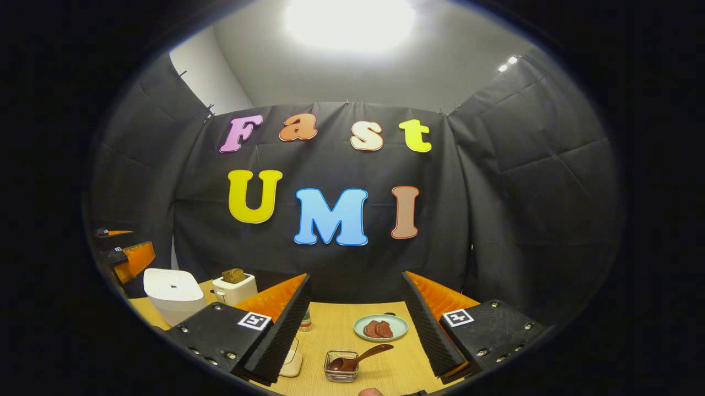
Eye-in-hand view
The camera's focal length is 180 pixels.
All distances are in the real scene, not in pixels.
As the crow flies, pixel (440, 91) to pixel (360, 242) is 2.099 metres.
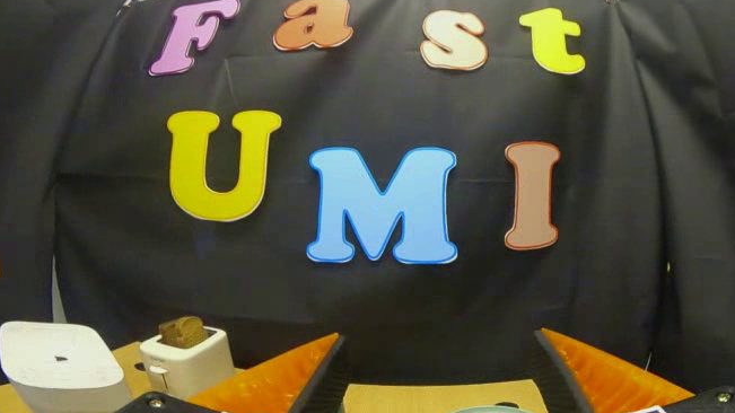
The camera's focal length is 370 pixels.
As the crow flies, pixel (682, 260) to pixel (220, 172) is 1.186 metres.
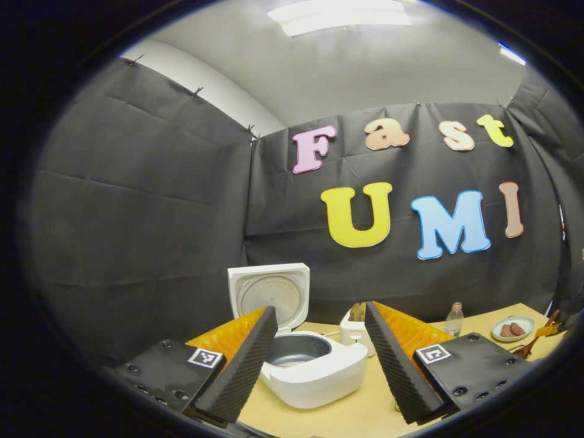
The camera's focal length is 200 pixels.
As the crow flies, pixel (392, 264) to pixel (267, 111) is 3.050 metres.
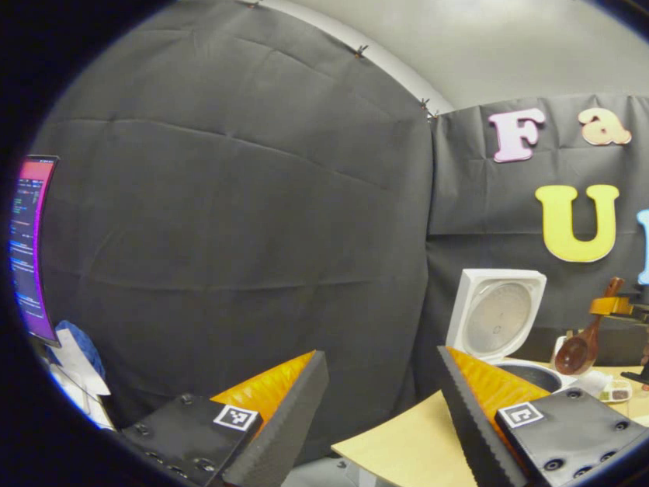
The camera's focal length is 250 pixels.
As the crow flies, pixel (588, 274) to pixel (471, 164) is 0.827 metres.
